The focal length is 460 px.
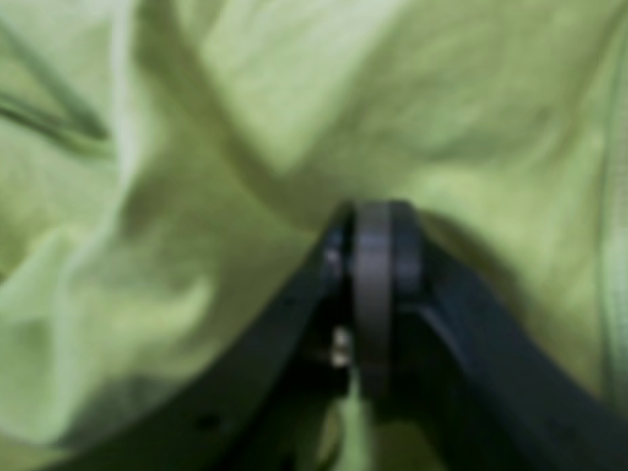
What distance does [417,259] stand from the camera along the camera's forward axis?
0.09 metres

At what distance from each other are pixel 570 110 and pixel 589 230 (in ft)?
0.11

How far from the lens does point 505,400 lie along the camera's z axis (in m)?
0.06

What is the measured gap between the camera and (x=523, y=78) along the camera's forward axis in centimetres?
11.5

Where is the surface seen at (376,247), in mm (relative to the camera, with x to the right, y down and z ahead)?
(13, 2, 89)

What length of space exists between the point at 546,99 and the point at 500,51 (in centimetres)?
1.7

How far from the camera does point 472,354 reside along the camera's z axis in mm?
66

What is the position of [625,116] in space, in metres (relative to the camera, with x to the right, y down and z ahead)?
(0.074, -0.029, 0.102)

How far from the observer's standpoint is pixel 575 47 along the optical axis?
0.365 feet

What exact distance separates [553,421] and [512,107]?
8.6cm

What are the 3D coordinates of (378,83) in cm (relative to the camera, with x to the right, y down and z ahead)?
(1.8, -4.0, 12.4)

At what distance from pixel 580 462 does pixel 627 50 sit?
0.10m

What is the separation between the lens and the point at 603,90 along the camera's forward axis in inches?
4.28

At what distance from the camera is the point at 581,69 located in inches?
4.36

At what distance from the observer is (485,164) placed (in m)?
0.11

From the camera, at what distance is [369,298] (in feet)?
0.29
